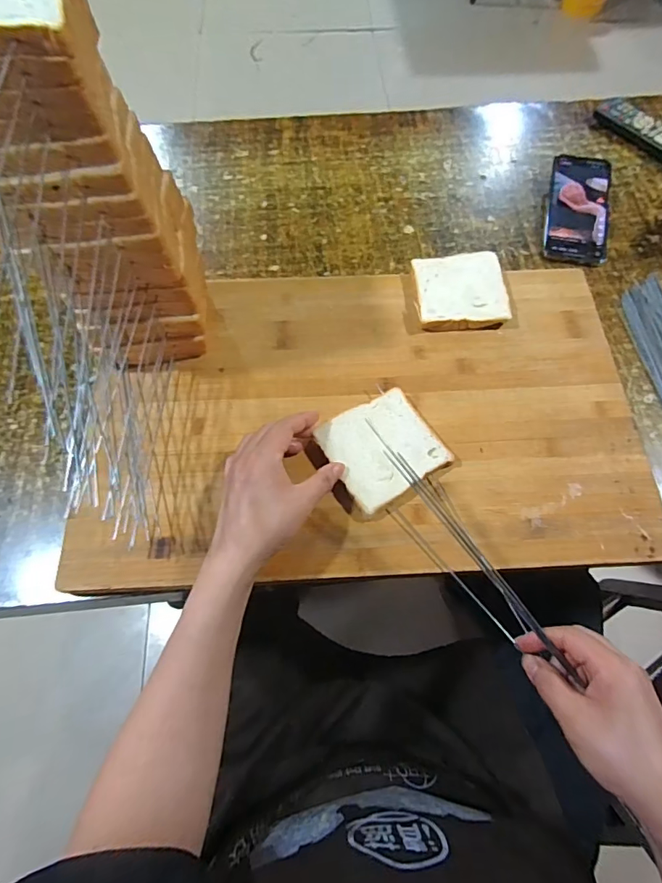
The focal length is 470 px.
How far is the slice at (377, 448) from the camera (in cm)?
44.1
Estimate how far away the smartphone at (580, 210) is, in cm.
61.1
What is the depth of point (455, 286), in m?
0.52
